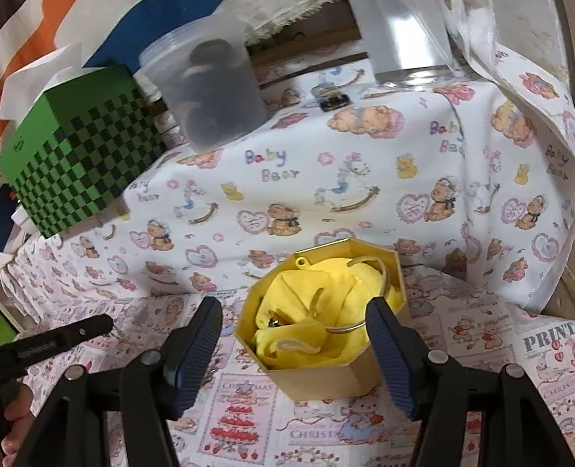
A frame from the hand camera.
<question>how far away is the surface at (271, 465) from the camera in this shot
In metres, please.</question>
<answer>0.131 m</answer>
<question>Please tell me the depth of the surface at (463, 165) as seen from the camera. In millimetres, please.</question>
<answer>165 mm</answer>
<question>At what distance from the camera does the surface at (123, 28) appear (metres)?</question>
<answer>0.207 m</answer>
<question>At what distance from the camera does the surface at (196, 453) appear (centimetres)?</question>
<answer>14.8 cm</answer>
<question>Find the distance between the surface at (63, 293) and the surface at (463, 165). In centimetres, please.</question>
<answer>62.1 cm</answer>
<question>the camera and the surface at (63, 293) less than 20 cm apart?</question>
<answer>nope</answer>
